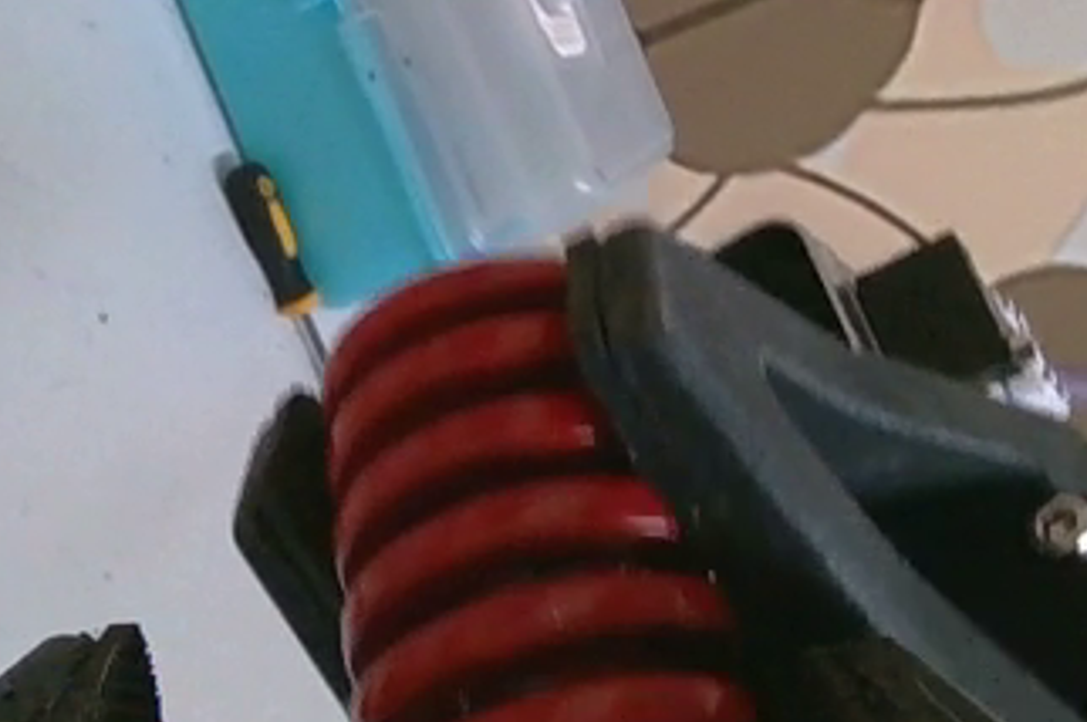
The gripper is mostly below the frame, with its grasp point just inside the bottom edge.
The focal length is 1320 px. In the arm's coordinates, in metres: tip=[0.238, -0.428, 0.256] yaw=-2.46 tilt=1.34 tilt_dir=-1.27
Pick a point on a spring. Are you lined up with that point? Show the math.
Spring: pixel (545, 673)
Going straight down, the gripper lands at: (490, 711)
Error right in the picture ≈ -0.004 m
Error up in the picture ≈ 0.000 m
Picture right, in the arm's axes = (cos(yaw), sin(yaw)) = (cos(-2.46), sin(-2.46)) = (-0.777, -0.630)
Picture up, in the arm's axes = (-sin(yaw), cos(yaw)) = (0.630, -0.777)
Move = error right × picture right + error up × picture up = -0.004 × (-0.777, -0.630) + 0.000 × (0.630, -0.777) = (0.003, 0.003) m
New position = tip + move = (0.238, -0.428) + (0.003, 0.003) = (0.241, -0.425) m
Length of the move = √(0.003² + 0.003²) = 0.004 m
Lined up (within 0.02 m)? 0.004 < 0.02, so yes
